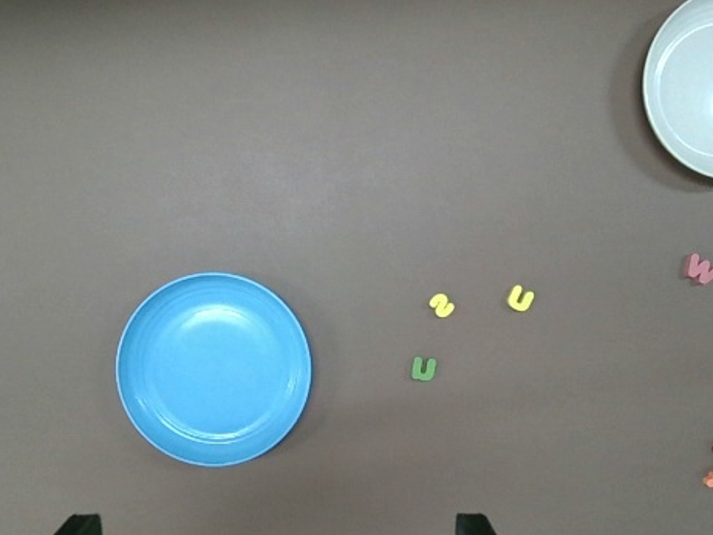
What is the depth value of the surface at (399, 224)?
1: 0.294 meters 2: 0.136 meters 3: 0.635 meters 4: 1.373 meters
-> 3
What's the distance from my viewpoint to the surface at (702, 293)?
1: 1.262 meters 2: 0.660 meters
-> 2
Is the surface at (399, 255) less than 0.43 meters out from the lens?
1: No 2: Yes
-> 1
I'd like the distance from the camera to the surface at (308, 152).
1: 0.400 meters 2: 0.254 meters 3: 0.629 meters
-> 3
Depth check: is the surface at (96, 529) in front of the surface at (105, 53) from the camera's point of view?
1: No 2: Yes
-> 2
